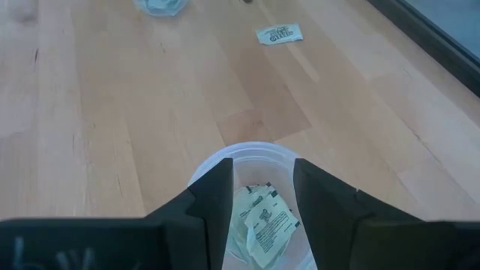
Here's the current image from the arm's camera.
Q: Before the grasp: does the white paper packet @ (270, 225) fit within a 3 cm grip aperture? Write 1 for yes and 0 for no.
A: 0
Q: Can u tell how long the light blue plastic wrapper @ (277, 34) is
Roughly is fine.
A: roughly 6 cm
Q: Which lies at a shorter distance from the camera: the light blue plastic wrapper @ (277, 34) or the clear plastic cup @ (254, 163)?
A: the clear plastic cup
